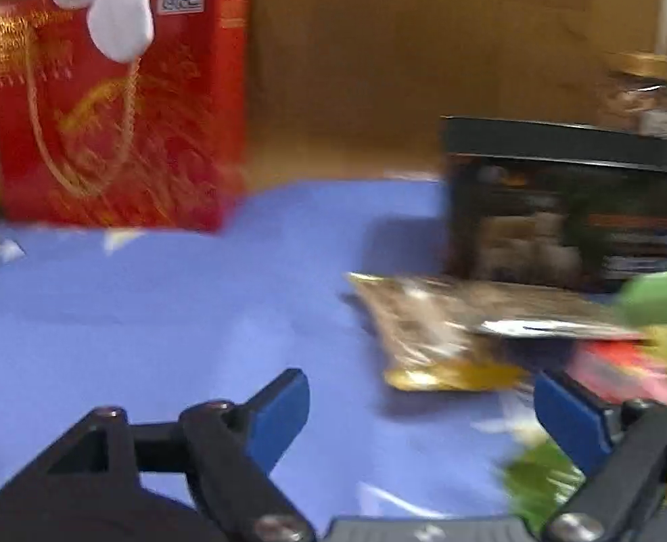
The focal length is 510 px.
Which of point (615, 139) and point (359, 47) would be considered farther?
point (359, 47)

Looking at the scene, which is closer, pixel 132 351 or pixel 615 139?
pixel 132 351

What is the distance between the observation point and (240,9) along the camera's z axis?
1.244 ft

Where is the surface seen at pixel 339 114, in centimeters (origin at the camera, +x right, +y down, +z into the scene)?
(0.3, -15.4, 48.1)

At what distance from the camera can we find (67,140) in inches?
14.07

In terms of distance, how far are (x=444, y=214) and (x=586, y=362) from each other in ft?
0.400

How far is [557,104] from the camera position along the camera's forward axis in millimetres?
464

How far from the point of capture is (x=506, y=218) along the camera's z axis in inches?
11.01

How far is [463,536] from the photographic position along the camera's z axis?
0.057 m

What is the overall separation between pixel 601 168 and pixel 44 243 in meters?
0.403

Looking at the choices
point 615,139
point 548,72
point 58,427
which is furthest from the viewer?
point 548,72

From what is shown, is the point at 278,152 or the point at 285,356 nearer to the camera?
the point at 285,356

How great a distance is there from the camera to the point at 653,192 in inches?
10.15

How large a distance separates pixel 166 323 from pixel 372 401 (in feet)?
0.422

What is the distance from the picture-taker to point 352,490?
0.584 feet

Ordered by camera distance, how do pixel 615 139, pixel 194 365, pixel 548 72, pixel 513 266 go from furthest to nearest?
pixel 548 72, pixel 615 139, pixel 513 266, pixel 194 365

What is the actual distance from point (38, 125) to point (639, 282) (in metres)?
0.449

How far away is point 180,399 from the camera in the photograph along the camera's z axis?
0.733 ft

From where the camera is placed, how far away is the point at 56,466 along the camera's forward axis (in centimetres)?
7.9

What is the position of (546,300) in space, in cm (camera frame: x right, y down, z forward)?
(11.0, 1.6, 24.6)

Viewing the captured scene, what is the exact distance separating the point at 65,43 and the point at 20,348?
0.228m

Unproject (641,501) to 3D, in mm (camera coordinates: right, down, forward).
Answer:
(45, 36, 60)

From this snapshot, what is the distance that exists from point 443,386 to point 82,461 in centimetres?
16.2
